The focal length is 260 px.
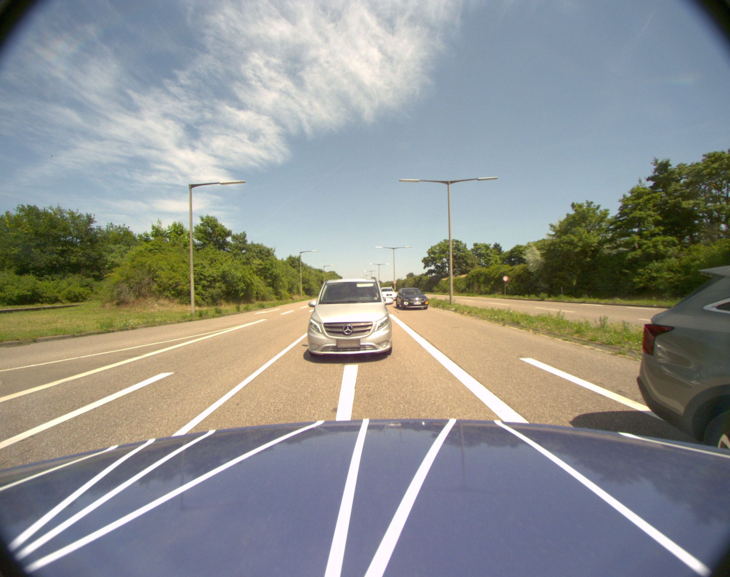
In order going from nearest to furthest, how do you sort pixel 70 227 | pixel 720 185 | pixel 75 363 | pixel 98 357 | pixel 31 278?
pixel 75 363 < pixel 98 357 < pixel 720 185 < pixel 31 278 < pixel 70 227

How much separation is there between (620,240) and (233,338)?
103 feet

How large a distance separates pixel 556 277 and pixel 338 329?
95.9 ft

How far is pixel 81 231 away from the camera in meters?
36.6

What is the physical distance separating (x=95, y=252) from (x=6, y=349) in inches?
1586

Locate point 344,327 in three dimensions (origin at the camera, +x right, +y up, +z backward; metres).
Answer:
(-0.45, -0.72, -5.17)

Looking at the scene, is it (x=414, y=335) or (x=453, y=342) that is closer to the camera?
(x=453, y=342)

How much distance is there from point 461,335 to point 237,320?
13289 millimetres

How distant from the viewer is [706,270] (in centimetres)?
1564

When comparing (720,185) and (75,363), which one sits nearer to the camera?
(75,363)

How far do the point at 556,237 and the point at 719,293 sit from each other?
28.3 m

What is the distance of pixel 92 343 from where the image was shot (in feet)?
31.5

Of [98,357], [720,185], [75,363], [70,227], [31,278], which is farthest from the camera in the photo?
[70,227]

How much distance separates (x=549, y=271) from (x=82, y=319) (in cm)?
3794

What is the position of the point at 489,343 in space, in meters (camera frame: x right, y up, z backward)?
(3.56, -1.49, -7.39)

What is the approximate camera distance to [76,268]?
36997 millimetres

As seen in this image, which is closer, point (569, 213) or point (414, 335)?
point (414, 335)

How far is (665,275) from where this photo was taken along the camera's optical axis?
57.6 feet

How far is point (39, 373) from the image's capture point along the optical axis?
5.91 meters

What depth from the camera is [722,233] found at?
681 inches

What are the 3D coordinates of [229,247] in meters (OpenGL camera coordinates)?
(-15.89, 5.15, -29.88)

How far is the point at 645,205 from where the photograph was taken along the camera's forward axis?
19082 mm

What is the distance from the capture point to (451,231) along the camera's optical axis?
17.7 metres
